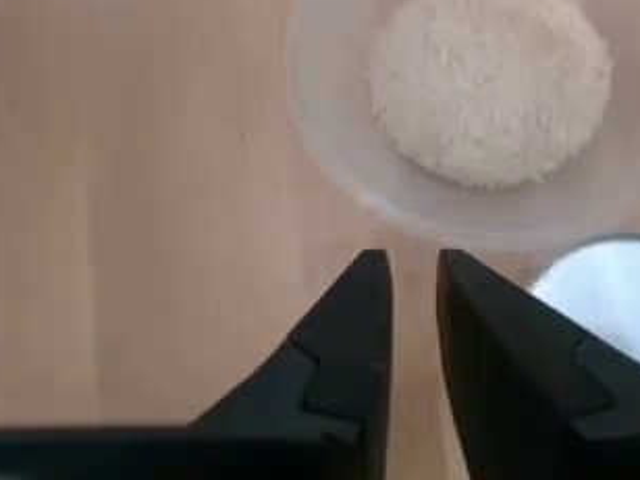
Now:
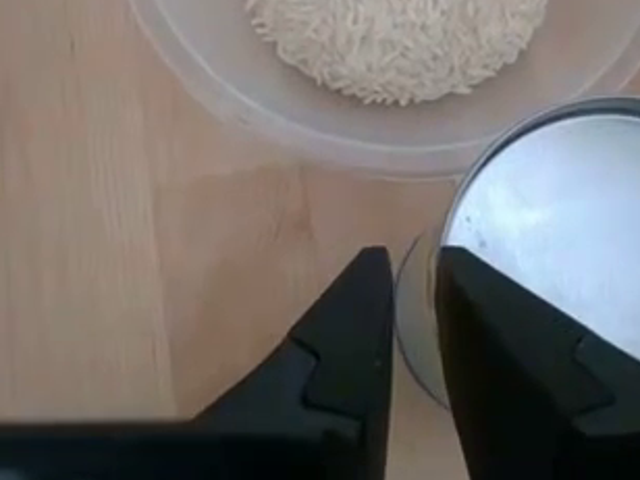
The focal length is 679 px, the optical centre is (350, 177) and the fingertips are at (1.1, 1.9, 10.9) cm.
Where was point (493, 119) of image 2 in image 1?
[562, 202]
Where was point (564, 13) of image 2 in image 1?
[618, 119]
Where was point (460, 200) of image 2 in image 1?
[539, 277]
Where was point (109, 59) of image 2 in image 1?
[269, 146]
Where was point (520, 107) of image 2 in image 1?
[583, 192]
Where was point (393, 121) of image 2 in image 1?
[485, 202]
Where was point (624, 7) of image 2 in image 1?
out of view
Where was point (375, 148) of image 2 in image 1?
[469, 223]
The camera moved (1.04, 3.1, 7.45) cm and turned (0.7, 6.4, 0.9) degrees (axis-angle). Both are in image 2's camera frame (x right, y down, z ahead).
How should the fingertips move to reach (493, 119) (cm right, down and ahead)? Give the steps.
Same point in image 1: (562, 202)
Lens distortion: small
With the camera's turn undone = (562, 202) rotated by (-0.7, -6.4, -0.9) degrees = (482, 207)
Parallax in y = 207 - 119 = 88 px
Pixels from centre = 207 - 177 = 30 px
Depth = (focal length * move down - pixels from centre * move ahead) / parallax = (679 * 3.1 - 30 * 7.45) / 88 = (2104.9 - 223.5) / 88 = 1881.4 / 88 = 21.4 cm
Right of the camera = (x - centre x) * depth / focal length = (493 - 350) * 21.4 / 679 = 4.5 cm
Down from the camera = (y - centre y) * depth / focal length = (119 - 177) * 21.4 / 679 = -1.8 cm
Offset = (right, down, depth) - fingertips = (4.5, -1.8, 21.4) - (1.1, 1.9, 10.9) = (3.4, -3.7, 10.5) cm
Between the fingers? no
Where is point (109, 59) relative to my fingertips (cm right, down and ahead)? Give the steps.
Same point in image 1: (269, 146)
Lens distortion: small
With the camera's turn undone = (269, 146) rotated by (-0.7, -6.4, -0.9) degrees = (190, 156)
Parallax in y = 156 - 59 = 97 px
Pixels from centre = 156 - 177 = -21 px
Depth = (focal length * move down - pixels from centre * move ahead) / parallax = (679 * 3.1 - (-21) * 7.45) / 97 = (2104.9 - (-156.45)) / 97 = 2261.35 / 97 = 23.3 cm
Right of the camera = (x - centre x) * depth / focal length = (109 - 350) * 23.3 / 679 = -8.3 cm
Down from the camera = (y - centre y) * depth / focal length = (59 - 177) * 23.3 / 679 = -4.0 cm
Offset = (right, down, depth) - fingertips = (-8.3, -4.0, 23.3) - (1.1, 1.9, 10.9) = (-9.4, -5.9, 12.4) cm
Between the fingers? no
